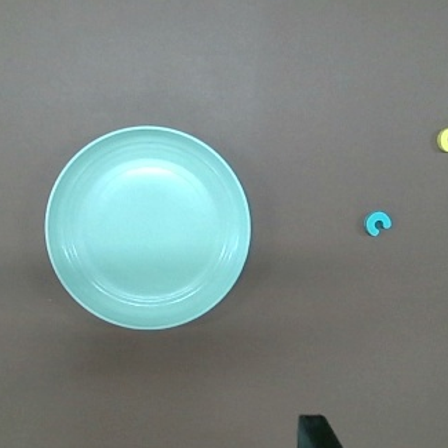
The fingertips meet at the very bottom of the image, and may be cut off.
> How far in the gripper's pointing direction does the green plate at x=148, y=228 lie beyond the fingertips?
Around 37.4 cm
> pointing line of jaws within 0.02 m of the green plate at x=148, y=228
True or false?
False
